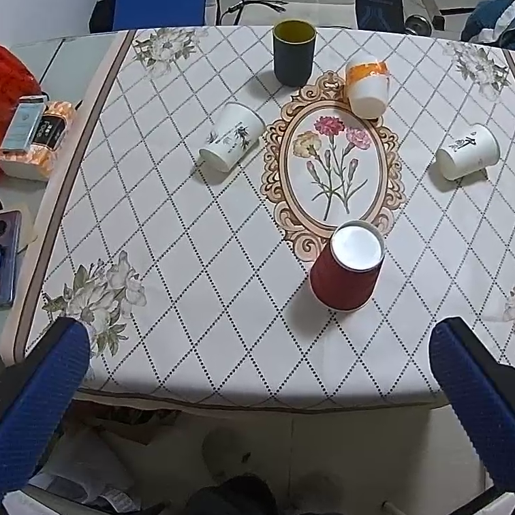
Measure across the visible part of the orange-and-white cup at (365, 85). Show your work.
Real size ≈ 7.2 cm
Opposite edges: (345, 84), (389, 87)
Apparent size = √((389 − 345)² + (87 − 84)²) = 44 px
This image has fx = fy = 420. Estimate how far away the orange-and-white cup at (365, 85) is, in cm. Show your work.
Distance = focal length × real size / apparent size = 420 × 7.2 / 44 = 68.7 cm
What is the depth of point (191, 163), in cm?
64.6
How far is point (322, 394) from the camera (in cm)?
46.1
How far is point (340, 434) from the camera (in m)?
1.039
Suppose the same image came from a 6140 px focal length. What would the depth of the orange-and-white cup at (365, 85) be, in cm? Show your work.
Distance = focal length × real size / apparent size = 6140 × 7.2 / 44 = 1004.7 cm
